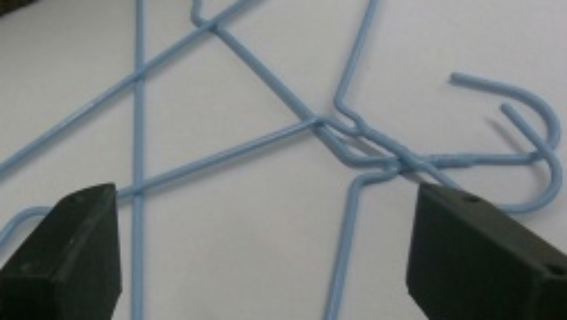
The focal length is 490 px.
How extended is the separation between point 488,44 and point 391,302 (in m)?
0.17

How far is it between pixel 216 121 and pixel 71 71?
99mm

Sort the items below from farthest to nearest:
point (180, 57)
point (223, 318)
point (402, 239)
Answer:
point (180, 57)
point (402, 239)
point (223, 318)

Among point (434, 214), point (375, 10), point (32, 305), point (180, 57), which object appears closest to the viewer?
point (32, 305)

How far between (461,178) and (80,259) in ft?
0.64

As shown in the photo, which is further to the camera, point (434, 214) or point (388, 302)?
point (388, 302)

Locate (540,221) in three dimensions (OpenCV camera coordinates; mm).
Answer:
(106, 26, 219)

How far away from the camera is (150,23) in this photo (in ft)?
1.02

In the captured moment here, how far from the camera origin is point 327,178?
9.18 inches

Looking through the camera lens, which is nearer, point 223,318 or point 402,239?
point 223,318

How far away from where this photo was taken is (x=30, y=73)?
0.28 metres

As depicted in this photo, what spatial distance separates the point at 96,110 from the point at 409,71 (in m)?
0.17

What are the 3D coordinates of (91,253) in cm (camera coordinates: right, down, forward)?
(-3.2, 1.6, 7.9)

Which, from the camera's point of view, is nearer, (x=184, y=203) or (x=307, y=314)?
(x=307, y=314)

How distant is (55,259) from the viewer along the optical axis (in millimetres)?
68

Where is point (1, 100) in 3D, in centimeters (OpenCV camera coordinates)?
(-16.1, -3.4, 26.6)

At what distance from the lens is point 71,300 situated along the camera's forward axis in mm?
68

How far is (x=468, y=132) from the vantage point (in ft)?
0.82

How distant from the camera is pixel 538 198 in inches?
8.80

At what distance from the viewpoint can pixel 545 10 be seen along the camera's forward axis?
0.31m

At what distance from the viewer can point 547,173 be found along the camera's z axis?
23.6cm

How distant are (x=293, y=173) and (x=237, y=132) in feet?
0.13
